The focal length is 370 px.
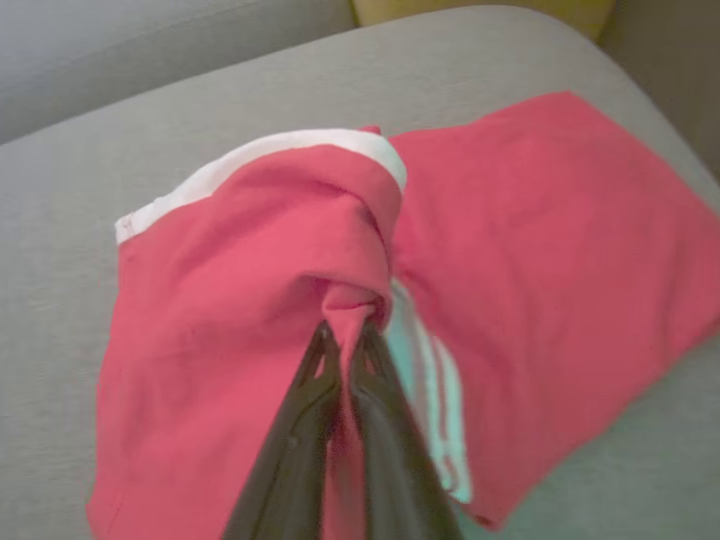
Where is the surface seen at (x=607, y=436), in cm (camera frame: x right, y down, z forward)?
(11.2, 7.6, 16.5)

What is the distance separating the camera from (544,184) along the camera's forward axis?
0.196 meters

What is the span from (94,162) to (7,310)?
0.405ft

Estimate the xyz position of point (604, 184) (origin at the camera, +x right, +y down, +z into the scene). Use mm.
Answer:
(122, -42, 192)

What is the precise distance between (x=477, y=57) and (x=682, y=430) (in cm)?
27.2

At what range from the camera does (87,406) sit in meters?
0.183

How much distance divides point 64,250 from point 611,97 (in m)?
0.379

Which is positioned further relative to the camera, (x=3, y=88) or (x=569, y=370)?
(x=3, y=88)

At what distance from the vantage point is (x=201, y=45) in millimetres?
449

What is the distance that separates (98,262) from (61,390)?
0.264 feet

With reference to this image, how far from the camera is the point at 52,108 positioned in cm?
44.9

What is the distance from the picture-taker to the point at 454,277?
0.584ft

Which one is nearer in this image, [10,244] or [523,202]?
[523,202]

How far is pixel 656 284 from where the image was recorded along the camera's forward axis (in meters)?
0.170

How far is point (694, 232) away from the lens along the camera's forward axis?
17.9cm

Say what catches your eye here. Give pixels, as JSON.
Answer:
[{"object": "garment", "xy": [249, 262]}]

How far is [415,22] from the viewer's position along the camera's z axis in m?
0.329

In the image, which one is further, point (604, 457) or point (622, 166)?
point (622, 166)
